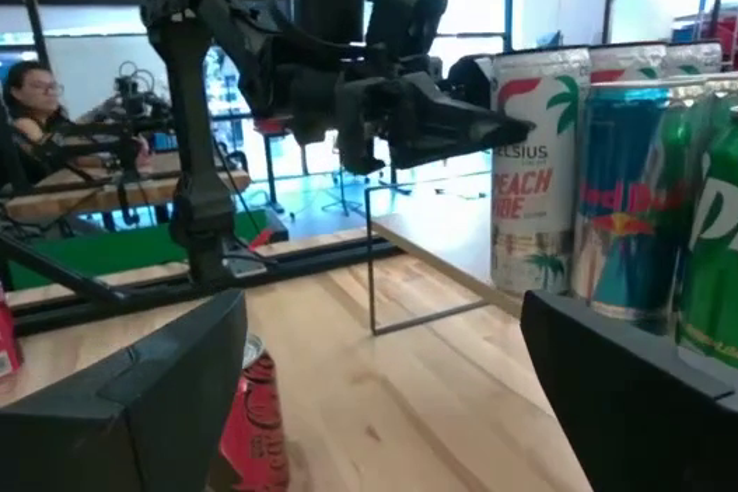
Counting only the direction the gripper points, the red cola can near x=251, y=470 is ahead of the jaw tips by 5.2 inches.
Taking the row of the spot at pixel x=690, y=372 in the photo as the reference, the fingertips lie above it.
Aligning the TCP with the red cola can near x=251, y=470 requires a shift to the left.
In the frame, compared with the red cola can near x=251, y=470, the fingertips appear higher.
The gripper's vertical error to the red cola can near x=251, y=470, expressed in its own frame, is 7.7 inches down.
